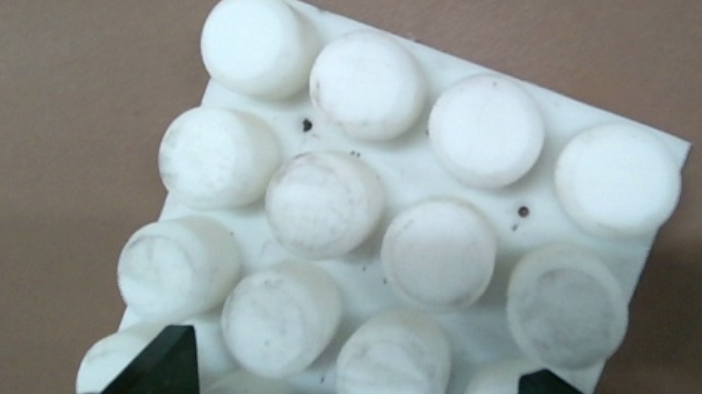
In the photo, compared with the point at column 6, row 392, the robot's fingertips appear higher.
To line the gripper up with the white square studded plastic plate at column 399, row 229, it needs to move 0.8 centimetres right.
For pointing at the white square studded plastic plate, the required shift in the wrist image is up.
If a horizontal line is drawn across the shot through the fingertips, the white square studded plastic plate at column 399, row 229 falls above it.
